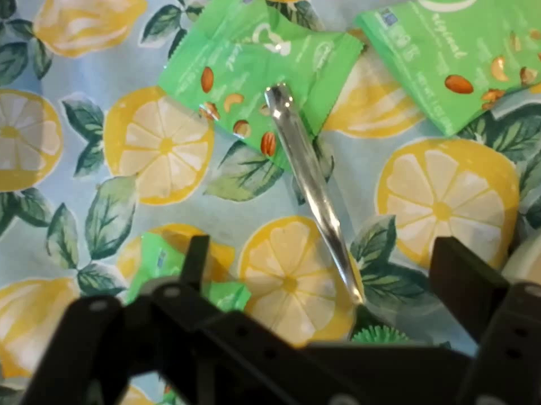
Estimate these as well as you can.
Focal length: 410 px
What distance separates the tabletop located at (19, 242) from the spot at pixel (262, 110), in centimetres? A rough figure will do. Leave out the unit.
18
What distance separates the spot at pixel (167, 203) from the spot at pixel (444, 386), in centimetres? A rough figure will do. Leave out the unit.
21
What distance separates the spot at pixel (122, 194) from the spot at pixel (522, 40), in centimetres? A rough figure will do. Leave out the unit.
25
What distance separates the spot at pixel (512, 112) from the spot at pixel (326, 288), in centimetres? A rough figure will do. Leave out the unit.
14
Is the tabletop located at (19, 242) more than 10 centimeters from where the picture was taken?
yes
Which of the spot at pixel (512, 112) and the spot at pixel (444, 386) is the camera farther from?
spot at pixel (512, 112)
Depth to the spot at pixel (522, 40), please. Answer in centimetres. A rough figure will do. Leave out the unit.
23
